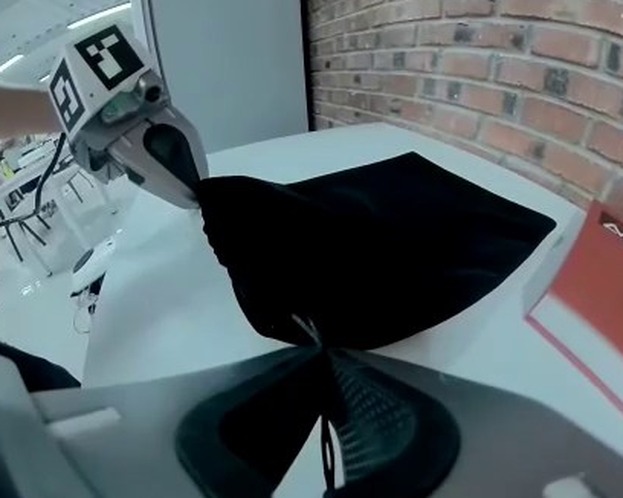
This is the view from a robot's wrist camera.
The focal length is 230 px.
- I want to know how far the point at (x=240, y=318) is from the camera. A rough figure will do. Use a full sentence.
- Seen from the camera, the point at (x=240, y=318) lies at a depth of 16 cm.
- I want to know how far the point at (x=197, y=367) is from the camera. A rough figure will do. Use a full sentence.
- Seen from the camera, the point at (x=197, y=367) lies at a depth of 14 cm.
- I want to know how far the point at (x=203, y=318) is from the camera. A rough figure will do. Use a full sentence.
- Seen from the camera, the point at (x=203, y=318) lies at a depth of 16 cm.
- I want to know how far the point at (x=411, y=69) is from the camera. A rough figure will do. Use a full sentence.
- Seen from the camera, the point at (x=411, y=69) lies at a depth of 41 cm.
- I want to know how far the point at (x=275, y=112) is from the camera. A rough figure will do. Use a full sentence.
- Seen from the camera, the point at (x=275, y=112) lies at a depth of 77 cm.
